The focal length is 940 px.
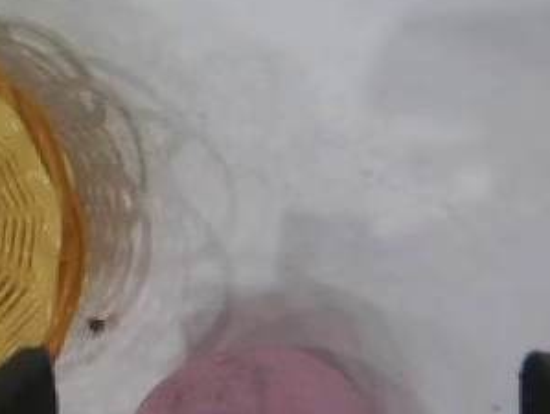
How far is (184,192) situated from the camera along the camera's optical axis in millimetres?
249

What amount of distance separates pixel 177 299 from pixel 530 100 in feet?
0.34

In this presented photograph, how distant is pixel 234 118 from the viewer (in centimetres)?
24.5

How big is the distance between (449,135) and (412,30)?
28 mm

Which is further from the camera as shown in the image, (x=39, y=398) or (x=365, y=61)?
(x=365, y=61)

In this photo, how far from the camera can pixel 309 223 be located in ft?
0.79

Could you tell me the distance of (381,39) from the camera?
0.23m

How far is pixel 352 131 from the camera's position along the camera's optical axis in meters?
0.24

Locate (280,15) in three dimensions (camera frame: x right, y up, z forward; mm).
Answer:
(1, 49, 241)

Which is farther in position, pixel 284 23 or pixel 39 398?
pixel 284 23

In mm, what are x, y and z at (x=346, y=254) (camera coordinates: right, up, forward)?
(18, -12, 238)

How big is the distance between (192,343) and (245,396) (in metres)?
0.04

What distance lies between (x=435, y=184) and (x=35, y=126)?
3.79 inches

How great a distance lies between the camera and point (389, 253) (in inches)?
9.25

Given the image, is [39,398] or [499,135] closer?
[39,398]

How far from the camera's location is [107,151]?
0.836 ft

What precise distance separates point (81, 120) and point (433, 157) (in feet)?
0.31

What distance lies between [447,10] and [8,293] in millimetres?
136

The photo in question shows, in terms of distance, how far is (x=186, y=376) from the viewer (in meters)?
0.22

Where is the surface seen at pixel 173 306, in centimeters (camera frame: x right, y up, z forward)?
(-2.7, -2.6, 25.1)

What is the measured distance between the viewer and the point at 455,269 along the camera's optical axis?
0.23 metres
